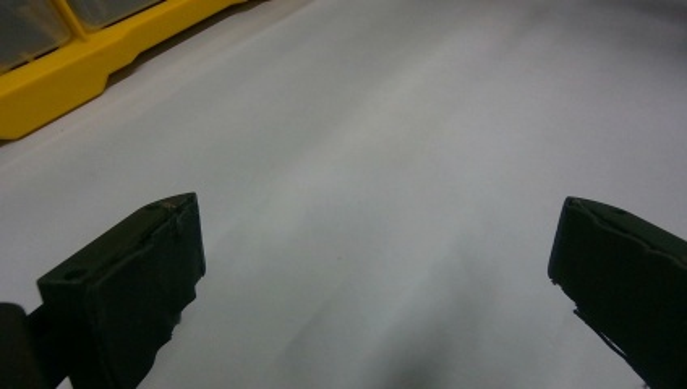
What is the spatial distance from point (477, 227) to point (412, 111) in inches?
3.14

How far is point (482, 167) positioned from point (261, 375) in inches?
5.42

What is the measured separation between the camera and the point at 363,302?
138 mm

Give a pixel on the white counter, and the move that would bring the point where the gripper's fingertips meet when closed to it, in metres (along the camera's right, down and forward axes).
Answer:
[389,146], offset (0.015, -0.033, 0.073)

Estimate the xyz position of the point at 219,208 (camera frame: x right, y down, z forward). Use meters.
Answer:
(-0.057, 0.006, 0.162)

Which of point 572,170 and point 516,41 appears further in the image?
point 516,41

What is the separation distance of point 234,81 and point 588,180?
204 millimetres

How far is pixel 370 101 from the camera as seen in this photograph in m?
0.206

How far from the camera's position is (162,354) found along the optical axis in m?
0.125

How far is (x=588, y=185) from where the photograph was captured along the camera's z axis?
174 mm

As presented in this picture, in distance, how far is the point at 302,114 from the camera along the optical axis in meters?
0.199

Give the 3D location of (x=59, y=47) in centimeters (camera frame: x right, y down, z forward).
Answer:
(-15.4, -7.9, 18.9)

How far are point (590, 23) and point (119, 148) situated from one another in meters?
0.330

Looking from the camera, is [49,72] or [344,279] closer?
[344,279]

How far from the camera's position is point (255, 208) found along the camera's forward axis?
162 millimetres

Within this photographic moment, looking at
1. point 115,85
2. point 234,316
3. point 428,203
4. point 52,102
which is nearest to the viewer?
point 234,316

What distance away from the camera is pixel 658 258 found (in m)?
0.062

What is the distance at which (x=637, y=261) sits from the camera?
66mm
